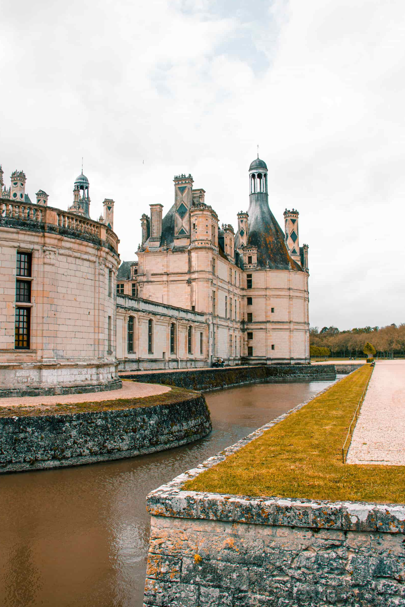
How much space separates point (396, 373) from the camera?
42.7m

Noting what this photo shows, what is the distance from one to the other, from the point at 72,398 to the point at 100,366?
112 inches

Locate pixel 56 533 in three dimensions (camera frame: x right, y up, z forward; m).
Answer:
(-2.55, -4.00, 8.82)

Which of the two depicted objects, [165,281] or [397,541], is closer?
[397,541]

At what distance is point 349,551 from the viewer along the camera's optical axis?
17.3ft

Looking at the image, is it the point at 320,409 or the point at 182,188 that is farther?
the point at 182,188

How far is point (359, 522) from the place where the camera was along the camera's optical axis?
5.28 m

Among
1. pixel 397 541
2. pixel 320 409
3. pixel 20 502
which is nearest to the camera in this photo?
pixel 397 541

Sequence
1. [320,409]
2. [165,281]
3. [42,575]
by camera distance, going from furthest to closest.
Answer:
[165,281]
[320,409]
[42,575]

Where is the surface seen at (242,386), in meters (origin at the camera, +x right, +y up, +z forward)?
(3.37, -7.03, 42.99)

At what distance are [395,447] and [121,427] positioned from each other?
732 cm

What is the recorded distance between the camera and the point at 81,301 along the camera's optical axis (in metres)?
18.3

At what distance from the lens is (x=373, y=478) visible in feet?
22.2

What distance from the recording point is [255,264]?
2525 inches

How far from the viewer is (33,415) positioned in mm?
12707

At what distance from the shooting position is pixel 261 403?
27.9 m

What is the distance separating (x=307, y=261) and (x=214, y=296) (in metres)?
25.5

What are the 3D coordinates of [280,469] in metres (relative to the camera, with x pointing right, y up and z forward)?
(1.13, -2.43, 7.43)

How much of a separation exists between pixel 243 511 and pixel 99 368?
13919 millimetres

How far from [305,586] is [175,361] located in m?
36.0

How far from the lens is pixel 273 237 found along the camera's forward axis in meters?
66.1

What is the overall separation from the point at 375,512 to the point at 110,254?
16.8m

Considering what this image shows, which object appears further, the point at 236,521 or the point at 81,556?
the point at 81,556
